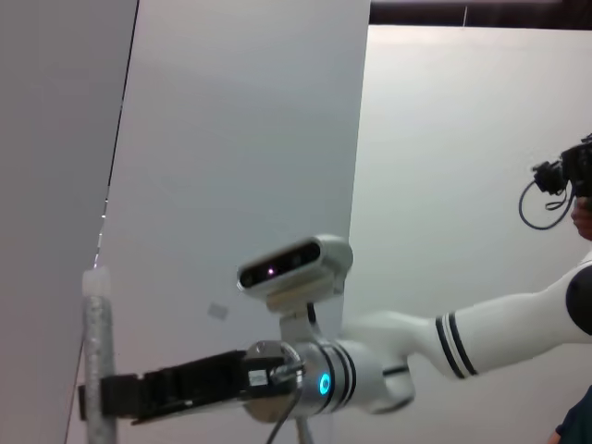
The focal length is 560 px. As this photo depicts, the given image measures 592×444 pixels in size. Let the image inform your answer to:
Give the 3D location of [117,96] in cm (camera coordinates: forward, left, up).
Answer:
(91.8, 27.8, 20.7)

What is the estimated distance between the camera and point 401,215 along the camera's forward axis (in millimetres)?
2685

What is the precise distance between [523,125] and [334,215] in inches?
87.45

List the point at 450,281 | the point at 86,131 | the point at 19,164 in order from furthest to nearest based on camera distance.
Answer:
the point at 450,281 → the point at 86,131 → the point at 19,164

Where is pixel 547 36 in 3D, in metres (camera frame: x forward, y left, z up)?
(2.958, -1.336, 0.980)

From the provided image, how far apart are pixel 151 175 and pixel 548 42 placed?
2707 millimetres

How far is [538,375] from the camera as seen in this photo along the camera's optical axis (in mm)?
2529

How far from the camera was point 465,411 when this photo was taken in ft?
8.119

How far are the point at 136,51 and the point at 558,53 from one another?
2.641m

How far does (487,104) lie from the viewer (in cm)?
283.8

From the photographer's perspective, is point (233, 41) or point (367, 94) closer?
point (233, 41)

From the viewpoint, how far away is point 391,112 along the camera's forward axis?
2.817 meters

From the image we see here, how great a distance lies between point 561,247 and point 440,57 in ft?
3.660

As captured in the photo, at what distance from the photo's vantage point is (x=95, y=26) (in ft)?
2.747

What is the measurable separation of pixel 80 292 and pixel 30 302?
4.88 inches

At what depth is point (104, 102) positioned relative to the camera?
0.879 m

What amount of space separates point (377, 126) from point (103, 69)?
207.1 centimetres

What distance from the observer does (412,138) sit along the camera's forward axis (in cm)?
277.9

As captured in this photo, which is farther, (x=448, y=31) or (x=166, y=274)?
(x=448, y=31)

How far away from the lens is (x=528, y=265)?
8.669ft

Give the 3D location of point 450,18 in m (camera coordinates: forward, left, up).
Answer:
(3.573, -1.011, 1.295)

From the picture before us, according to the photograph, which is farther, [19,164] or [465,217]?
[465,217]

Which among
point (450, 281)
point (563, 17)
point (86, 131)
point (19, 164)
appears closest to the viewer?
point (19, 164)
